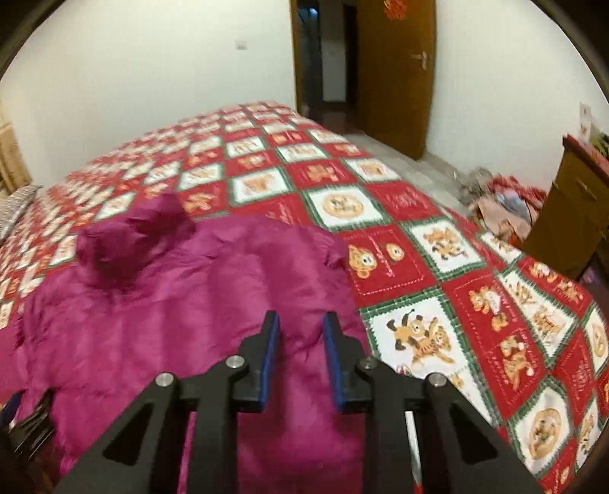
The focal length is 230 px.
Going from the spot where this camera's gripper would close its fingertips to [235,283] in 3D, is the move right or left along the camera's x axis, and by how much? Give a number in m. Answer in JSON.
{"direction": "left", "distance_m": 0.046}

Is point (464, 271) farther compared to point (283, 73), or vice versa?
point (283, 73)

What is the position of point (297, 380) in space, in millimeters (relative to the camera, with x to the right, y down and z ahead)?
(0, 58, 101)

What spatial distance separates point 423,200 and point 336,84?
3.83 m

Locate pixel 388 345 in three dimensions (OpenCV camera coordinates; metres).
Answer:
(0.068, 0.065, 0.160)

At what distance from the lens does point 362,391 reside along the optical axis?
0.213ft

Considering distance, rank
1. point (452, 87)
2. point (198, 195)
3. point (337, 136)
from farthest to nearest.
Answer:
point (452, 87), point (337, 136), point (198, 195)

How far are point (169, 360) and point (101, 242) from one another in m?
0.16

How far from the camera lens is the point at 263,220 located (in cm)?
23.1

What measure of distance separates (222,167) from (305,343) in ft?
1.23

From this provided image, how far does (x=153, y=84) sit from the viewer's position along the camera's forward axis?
1.12 metres

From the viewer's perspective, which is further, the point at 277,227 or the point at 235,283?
the point at 277,227

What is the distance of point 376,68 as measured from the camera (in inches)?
61.36

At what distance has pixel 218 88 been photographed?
139.3 cm

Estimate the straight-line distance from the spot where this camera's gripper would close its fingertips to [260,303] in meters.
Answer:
0.03

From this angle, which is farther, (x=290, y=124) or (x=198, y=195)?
(x=290, y=124)

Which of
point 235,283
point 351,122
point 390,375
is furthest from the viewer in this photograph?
point 351,122

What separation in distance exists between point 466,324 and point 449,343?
0.03 meters

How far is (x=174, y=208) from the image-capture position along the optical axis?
0.22 metres

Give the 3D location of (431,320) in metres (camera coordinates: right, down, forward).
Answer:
(0.112, 0.051, 0.170)

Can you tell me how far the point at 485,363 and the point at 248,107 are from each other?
3.312ft

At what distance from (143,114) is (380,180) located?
1895mm

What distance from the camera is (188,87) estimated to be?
4.207ft

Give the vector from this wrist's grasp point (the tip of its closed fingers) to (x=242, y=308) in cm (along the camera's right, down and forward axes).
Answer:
(-3.7, -0.5, 1.6)

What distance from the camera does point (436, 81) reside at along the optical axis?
3.858ft

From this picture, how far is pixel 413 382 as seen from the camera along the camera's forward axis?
0.07 m

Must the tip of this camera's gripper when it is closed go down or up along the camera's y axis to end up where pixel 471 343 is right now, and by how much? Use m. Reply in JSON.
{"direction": "down", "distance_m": 0.035}
